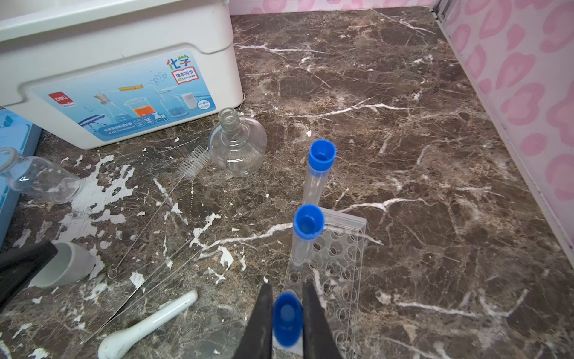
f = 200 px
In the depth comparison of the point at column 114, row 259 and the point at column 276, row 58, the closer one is the point at column 114, row 259.
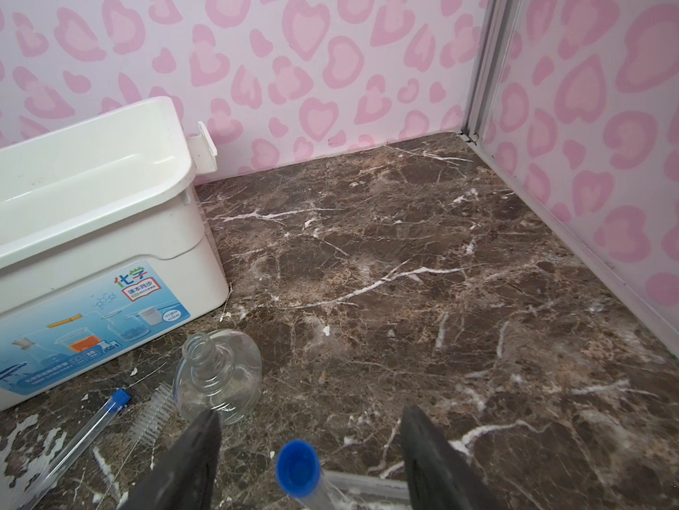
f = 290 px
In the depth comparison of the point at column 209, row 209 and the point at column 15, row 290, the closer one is the point at column 15, row 290.
